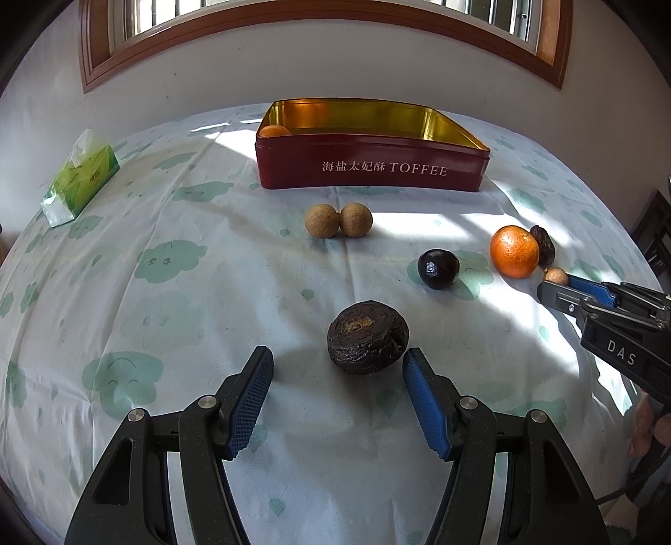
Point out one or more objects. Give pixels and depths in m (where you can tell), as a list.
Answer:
- table (176, 293): 0.147 m
- barred window (327, 9)
- dark fruit (368, 337): 0.103 m

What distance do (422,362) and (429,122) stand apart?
37.2 cm

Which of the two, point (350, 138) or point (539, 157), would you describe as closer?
point (350, 138)

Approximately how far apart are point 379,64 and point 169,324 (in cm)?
70.2

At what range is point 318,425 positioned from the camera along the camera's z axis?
4.12 inches

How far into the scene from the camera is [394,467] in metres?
0.09

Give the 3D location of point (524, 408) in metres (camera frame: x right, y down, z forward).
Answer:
(0.107, 0.071, 0.106)

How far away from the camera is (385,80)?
50.4 cm

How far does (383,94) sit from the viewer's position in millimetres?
536

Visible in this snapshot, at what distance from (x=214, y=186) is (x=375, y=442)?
255 mm

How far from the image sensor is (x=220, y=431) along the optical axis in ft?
0.21

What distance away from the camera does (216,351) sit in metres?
0.12

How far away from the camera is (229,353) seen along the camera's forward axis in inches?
4.93

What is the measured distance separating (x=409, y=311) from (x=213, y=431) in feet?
0.39

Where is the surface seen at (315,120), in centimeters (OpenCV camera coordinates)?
(-3.2, -23.8, 32.2)

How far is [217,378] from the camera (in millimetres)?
116

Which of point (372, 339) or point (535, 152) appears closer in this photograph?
point (372, 339)

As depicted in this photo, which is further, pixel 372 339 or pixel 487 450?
pixel 372 339
